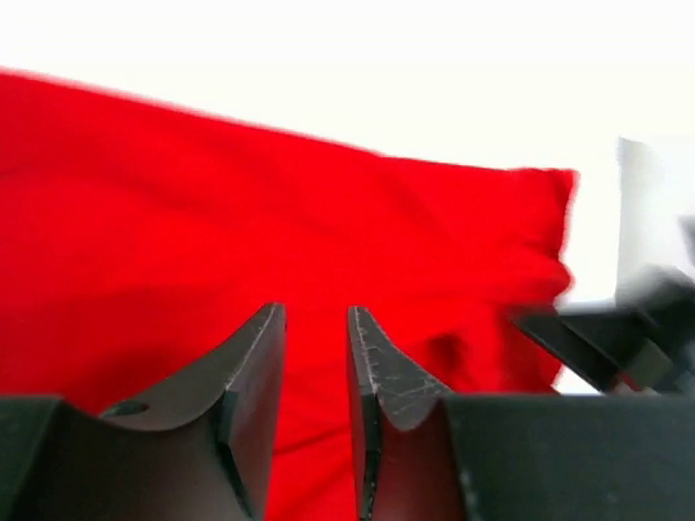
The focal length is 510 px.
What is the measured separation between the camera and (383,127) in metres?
0.286

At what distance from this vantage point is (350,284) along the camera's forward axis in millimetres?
274

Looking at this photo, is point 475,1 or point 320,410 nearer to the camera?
point 320,410

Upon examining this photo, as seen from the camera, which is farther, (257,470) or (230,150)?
(230,150)

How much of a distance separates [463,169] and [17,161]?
0.893ft

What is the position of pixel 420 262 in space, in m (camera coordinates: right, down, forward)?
(0.046, 0.001, 0.322)

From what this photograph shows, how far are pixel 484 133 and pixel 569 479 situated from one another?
37.6 centimetres

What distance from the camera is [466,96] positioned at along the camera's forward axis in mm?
357

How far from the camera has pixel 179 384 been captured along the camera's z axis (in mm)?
86

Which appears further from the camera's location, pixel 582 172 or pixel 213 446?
pixel 582 172

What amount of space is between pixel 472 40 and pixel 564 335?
0.749 feet

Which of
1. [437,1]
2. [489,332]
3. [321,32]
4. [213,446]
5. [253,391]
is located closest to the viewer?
[213,446]

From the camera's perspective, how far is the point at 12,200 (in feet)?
0.500

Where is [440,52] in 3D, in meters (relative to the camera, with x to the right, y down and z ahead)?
(0.060, -0.135, 0.329)

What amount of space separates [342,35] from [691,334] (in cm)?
31.3

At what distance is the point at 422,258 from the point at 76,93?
218mm

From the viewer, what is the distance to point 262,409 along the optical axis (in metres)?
0.109

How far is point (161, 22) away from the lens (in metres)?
0.183

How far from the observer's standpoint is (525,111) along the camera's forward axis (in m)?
0.435

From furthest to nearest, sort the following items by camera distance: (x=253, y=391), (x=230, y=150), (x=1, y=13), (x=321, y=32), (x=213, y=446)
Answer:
(x=321, y=32), (x=230, y=150), (x=1, y=13), (x=253, y=391), (x=213, y=446)

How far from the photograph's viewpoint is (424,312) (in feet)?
1.069

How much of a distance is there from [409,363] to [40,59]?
0.478 feet

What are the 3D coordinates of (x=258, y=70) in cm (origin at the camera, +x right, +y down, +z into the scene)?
(-3.9, -8.2, 21.8)
